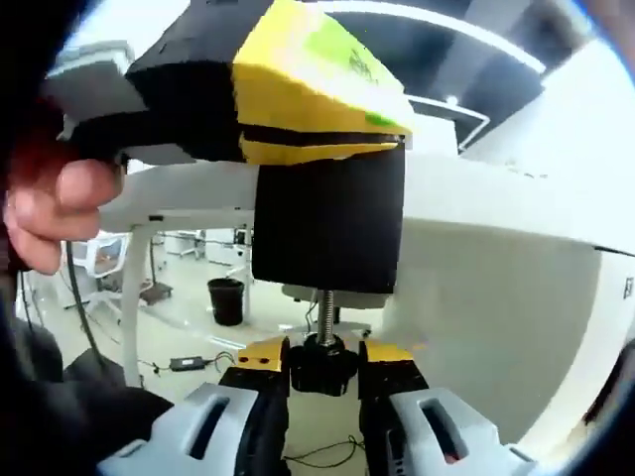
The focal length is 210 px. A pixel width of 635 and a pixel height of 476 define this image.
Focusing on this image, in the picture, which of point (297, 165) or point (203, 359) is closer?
point (297, 165)

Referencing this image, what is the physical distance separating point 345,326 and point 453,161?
57.64 inches

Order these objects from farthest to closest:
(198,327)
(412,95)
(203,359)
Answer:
(412,95) > (198,327) > (203,359)

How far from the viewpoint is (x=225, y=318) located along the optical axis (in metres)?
1.243

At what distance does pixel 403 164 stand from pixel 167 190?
4.12 inches

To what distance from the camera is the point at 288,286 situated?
0.992 meters

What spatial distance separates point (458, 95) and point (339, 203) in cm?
359.2

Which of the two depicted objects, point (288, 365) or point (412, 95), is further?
point (412, 95)

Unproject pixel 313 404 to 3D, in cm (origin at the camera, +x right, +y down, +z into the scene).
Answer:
(-5.8, 68.6, 67.0)

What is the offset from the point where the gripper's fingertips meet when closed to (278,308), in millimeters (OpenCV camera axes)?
(-424, 535, 1545)

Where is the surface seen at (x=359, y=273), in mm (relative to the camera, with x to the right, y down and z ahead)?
(11, 11, 66)

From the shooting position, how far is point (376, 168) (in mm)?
62

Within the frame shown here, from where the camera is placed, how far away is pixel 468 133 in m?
2.919

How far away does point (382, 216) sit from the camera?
0.209 ft

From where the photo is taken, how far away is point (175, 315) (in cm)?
118.9

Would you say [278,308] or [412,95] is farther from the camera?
[412,95]

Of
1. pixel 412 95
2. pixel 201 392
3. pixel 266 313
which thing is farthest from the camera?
pixel 412 95

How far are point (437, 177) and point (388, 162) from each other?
0.018 meters

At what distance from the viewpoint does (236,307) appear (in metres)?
1.284

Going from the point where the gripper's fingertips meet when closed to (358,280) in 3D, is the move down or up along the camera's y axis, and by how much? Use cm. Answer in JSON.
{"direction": "up", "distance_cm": 4.2}

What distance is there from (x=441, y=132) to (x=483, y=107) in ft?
3.120

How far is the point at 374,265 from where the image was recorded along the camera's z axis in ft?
0.215

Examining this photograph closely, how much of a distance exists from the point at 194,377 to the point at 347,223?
3.549 ft

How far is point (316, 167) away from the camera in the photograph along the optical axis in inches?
2.55

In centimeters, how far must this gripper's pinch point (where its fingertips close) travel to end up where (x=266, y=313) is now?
159.1

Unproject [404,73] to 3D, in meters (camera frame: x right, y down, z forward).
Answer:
(1.071, -2.298, 2.073)

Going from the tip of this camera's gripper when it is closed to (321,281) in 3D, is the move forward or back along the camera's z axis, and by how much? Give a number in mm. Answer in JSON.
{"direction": "back", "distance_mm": 59}
